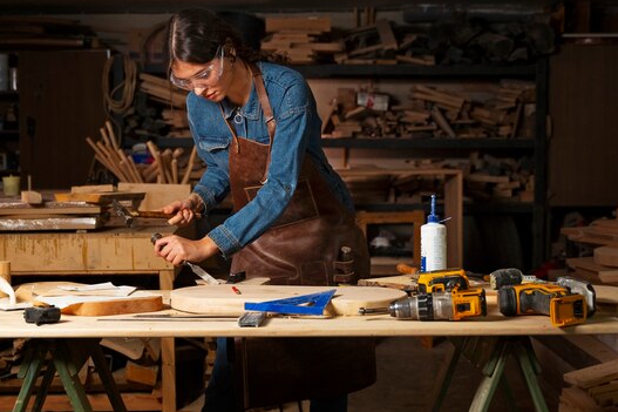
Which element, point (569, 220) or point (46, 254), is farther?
point (569, 220)

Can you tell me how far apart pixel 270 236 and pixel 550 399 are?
2740 mm

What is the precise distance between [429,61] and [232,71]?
540 cm

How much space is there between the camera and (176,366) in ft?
18.2

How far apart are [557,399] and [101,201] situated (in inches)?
109

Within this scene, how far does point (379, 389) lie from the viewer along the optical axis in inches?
228

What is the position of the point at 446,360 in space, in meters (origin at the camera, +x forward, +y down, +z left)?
(3.35, 0.53, -0.47)

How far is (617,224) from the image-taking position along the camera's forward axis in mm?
5712

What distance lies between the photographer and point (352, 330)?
2.61 metres

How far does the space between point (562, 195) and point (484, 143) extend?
2.89 feet

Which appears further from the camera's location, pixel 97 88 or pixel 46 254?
pixel 97 88

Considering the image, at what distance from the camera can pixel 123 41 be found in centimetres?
927

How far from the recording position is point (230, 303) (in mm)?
2815

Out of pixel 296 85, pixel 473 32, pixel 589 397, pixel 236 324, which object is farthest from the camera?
pixel 473 32

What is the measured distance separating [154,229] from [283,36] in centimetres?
386

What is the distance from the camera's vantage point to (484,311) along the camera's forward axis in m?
2.69

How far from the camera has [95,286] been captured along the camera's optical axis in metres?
3.15

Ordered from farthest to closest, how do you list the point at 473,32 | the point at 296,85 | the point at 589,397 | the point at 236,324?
the point at 473,32 > the point at 589,397 > the point at 296,85 > the point at 236,324

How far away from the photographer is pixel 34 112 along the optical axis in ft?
29.1

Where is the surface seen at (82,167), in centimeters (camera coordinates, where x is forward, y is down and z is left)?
(877, -35, 203)

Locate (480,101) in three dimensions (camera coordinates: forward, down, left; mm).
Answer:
(9010, -954, -1565)

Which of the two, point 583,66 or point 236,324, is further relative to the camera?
point 583,66

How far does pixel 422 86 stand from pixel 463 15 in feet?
2.30
